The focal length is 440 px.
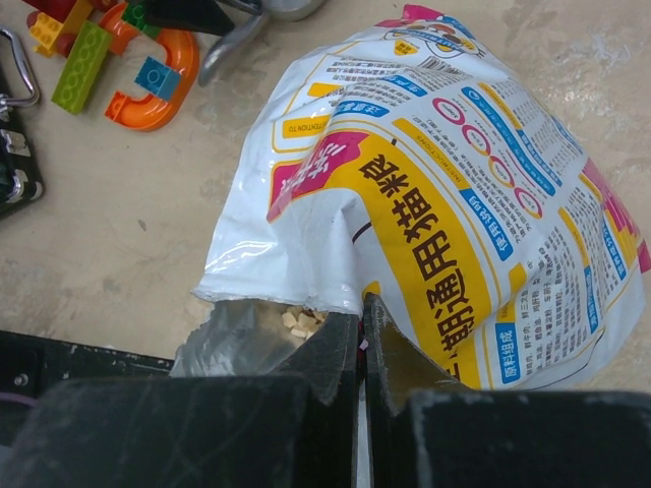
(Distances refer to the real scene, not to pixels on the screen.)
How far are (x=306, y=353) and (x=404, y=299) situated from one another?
7.3 cm

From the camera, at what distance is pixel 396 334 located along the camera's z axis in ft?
0.341

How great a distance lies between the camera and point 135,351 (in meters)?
0.502

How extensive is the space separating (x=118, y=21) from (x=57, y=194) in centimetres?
20.5

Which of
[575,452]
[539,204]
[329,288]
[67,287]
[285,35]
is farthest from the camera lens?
[67,287]

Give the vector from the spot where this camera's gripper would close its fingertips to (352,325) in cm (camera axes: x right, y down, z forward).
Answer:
(-0.5, -0.7, -3.6)

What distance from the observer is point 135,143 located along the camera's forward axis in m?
0.507

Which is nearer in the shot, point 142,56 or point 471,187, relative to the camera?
point 471,187

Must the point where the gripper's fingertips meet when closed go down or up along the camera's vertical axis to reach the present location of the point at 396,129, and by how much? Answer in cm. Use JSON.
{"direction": "up", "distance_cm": 7.4}

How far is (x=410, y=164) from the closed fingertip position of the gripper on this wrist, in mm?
67

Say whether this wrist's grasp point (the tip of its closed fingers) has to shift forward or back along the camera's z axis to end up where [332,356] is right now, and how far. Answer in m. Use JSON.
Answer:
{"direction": "back", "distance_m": 0.056}

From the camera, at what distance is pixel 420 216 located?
0.540ft

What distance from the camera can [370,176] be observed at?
6.38 inches

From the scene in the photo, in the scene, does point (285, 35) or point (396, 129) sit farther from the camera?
point (285, 35)

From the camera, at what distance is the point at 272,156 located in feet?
0.729

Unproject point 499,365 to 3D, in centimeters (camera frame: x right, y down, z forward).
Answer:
(8.3, 5.8, 20.3)

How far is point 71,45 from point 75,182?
149 millimetres

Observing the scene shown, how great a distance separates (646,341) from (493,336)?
0.268 meters

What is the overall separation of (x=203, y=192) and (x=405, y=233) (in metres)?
0.361

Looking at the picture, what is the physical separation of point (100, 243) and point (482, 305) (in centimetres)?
46.6

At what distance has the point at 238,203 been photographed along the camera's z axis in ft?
0.721

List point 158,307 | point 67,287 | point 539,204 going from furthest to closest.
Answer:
1. point 67,287
2. point 158,307
3. point 539,204

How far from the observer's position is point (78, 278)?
20.63 inches

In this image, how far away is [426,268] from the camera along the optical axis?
0.164 metres

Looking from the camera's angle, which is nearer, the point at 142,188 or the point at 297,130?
the point at 297,130

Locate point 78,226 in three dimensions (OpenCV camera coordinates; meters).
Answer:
(-0.278, -0.020, 0.525)

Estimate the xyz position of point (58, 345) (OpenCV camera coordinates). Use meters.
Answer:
(-0.302, 0.115, 0.527)
